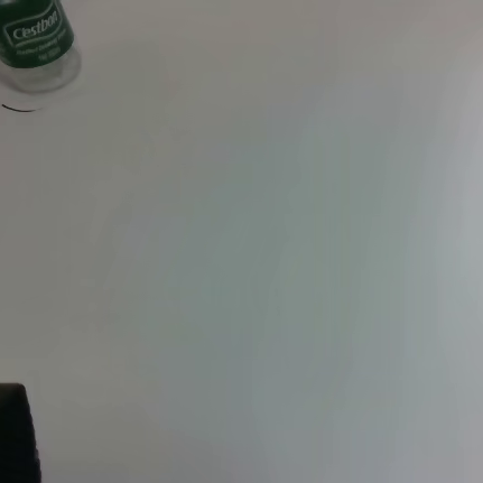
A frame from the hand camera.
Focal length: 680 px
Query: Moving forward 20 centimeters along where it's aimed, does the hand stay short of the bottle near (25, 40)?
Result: Yes.
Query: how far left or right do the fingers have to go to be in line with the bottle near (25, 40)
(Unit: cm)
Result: Left by 17.5 centimeters.
